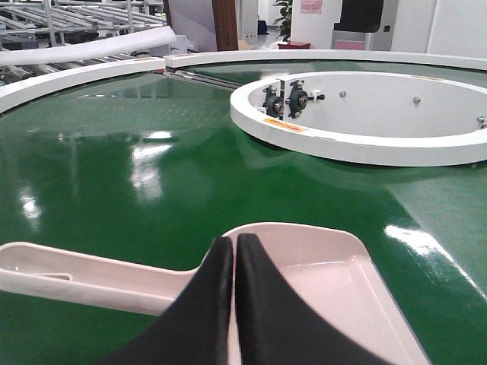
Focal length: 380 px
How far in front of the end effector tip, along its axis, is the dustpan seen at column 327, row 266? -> 195 mm.
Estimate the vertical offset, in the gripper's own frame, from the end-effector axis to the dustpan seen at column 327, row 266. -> Down: 147 mm.
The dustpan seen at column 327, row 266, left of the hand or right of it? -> Right.
